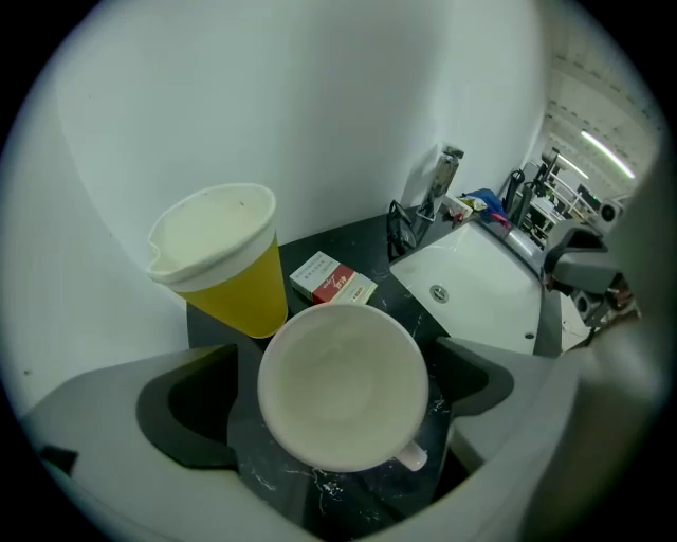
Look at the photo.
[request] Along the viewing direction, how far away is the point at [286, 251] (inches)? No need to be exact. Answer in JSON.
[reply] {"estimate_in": 9}
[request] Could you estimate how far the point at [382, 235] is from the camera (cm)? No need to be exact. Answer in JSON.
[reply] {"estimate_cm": 29}
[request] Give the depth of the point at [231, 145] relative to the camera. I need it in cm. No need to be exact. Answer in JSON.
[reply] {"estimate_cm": 12}
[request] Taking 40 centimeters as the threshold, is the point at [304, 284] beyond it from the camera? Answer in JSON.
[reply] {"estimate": false}
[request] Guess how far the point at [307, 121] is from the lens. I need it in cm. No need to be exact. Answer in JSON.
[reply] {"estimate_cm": 15}
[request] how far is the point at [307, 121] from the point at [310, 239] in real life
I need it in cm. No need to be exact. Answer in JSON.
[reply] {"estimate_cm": 17}
